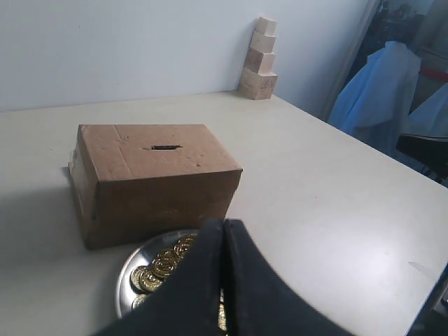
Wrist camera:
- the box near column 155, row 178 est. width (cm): 15.6
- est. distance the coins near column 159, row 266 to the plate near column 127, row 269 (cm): 3.8
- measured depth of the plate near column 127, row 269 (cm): 39.8
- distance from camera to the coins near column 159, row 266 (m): 0.414
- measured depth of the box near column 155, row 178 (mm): 407
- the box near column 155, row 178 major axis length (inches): 8.9
